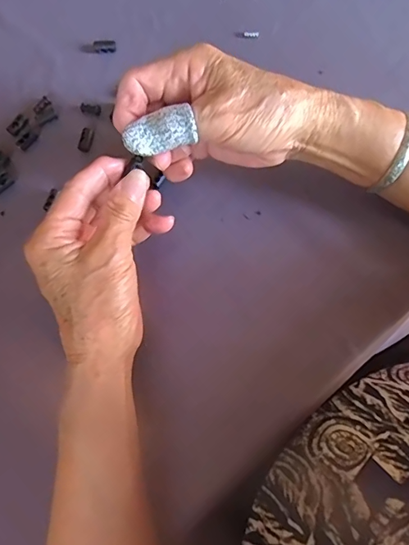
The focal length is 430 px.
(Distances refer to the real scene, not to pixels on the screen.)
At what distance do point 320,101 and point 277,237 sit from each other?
10.4 cm

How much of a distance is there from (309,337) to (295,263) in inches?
2.22

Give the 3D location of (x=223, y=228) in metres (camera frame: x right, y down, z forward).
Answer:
(0.015, -0.034, 0.332)

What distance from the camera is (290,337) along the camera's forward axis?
310 mm

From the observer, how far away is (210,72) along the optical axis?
0.26m

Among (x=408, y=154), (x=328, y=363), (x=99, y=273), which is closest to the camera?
(x=99, y=273)

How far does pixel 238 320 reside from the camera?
314mm

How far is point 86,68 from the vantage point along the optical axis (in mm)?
373

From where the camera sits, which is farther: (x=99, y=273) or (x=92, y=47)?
(x=92, y=47)

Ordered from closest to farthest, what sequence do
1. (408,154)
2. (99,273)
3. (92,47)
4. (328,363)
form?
(99,273) → (408,154) → (328,363) → (92,47)

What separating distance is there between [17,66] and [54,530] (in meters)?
0.37

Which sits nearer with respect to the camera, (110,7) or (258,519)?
(258,519)

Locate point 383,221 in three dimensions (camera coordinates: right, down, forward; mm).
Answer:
(135, -38, 321)

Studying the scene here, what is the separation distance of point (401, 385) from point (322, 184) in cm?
16.5

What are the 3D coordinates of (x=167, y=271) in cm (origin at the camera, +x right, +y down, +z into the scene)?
(-2.8, -0.1, 31.9)

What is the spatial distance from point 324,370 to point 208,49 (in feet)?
0.74

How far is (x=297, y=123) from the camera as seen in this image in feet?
0.86

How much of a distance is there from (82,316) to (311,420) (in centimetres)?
19.9

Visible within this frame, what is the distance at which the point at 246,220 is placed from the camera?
336mm

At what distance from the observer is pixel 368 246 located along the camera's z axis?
0.32 meters

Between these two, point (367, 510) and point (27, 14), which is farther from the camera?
point (27, 14)

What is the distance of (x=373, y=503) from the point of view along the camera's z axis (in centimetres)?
26.2

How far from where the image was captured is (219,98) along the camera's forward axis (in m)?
0.25
